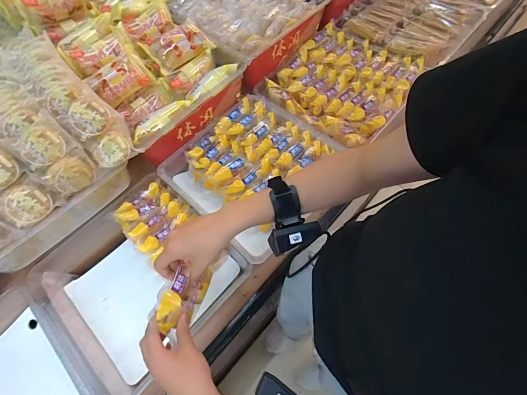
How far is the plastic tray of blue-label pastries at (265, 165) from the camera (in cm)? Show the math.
Edges: (332, 139), (233, 243)
True size ≈ 30.7 cm
Apparent size = √((332 - 233)² + (243 - 139)²) = 144 px
Focal length ≈ 300 px
Distance = focal length × true size / apparent size = 300 × 30.7 / 144 = 64.0 cm
